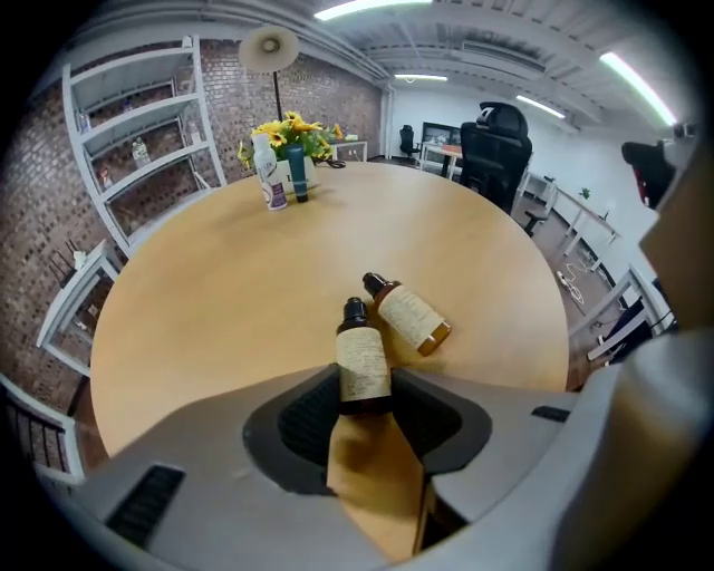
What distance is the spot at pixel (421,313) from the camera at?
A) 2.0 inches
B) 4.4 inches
B) 4.4 inches

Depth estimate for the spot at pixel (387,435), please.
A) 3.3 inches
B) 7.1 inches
A) 3.3 inches

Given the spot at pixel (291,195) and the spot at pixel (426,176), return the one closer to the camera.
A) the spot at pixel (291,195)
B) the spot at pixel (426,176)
A) the spot at pixel (291,195)

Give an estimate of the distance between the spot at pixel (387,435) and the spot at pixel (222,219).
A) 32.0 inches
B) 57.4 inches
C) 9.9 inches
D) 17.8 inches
D) 17.8 inches

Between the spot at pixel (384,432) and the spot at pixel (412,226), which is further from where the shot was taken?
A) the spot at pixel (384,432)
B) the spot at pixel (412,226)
B) the spot at pixel (412,226)

